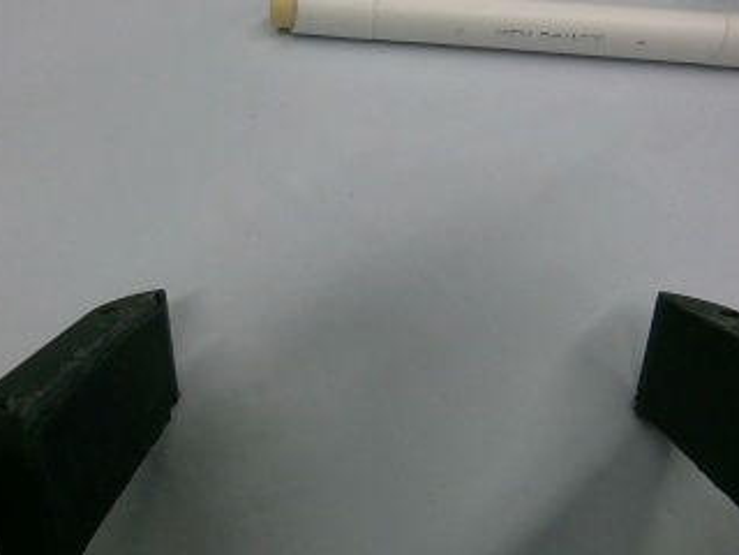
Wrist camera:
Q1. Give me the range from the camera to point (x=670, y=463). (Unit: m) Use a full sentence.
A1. Point (x=670, y=463) is at a depth of 0.094 meters.

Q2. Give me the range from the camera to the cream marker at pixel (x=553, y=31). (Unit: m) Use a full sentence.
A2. In camera coordinates, the cream marker at pixel (x=553, y=31) has a depth of 0.132 meters.

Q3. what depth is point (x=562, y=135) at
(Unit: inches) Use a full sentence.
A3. In this image, the depth of point (x=562, y=135) is roughly 5.1 inches.

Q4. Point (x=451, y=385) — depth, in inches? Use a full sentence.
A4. In camera coordinates, point (x=451, y=385) has a depth of 4.0 inches.

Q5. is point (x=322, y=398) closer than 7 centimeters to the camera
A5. Nope

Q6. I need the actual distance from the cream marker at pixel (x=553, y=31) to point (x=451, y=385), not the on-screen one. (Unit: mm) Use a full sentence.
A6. In the real scene, the cream marker at pixel (x=553, y=31) and point (x=451, y=385) are separated by 98 millimeters, point to point.

